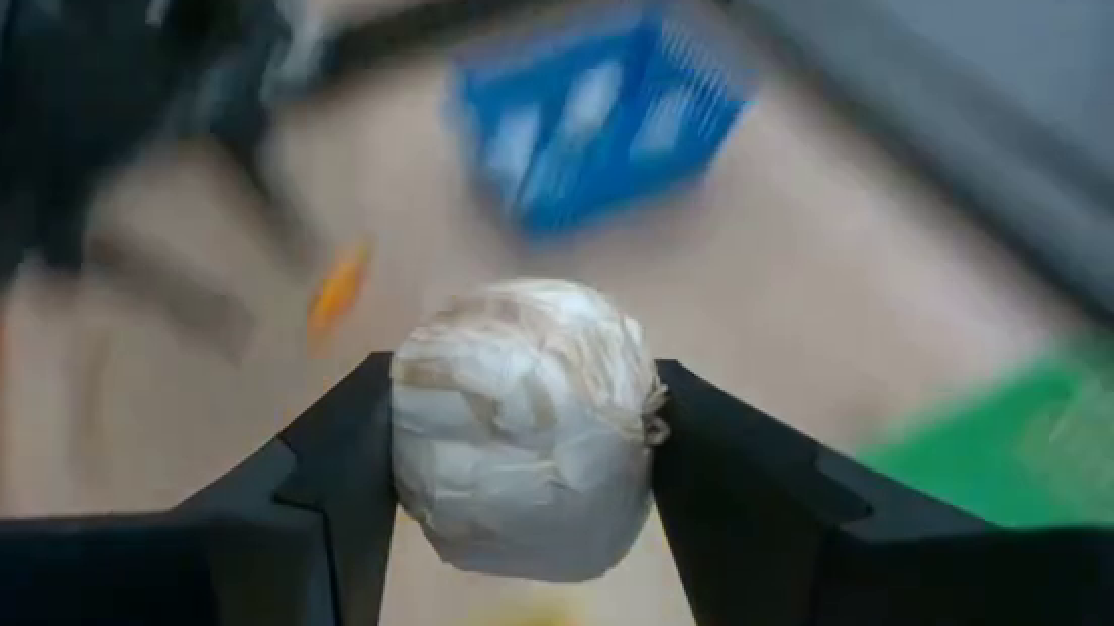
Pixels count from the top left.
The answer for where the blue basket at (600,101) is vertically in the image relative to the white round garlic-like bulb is up.
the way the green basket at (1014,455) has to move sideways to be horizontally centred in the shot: left.
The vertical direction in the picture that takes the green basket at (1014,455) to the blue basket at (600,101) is up.
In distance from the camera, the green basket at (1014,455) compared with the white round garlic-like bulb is farther.
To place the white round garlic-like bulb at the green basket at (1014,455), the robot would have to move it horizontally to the right in the image.
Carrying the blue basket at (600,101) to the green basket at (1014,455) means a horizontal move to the right in the frame.
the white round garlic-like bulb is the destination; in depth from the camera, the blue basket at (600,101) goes closer
